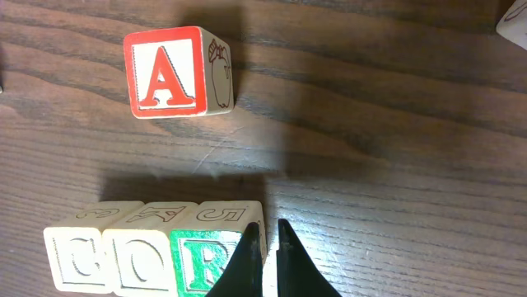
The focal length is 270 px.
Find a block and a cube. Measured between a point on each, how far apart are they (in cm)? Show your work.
Block: at (178, 57), depth: about 8.9 cm
Cube: at (142, 276), depth: about 10.5 cm
Gap in the image plane: about 8.4 cm
Depth gap = 10.5 - 8.9 = 1.6 cm
Distance = sqrt(gap in the image plane^2 + depth gap^2) = sqrt(8.4^2 + 1.6^2) = 8.6 cm
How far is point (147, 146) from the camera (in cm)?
13.0
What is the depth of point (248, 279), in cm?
6.0
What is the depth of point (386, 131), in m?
0.107
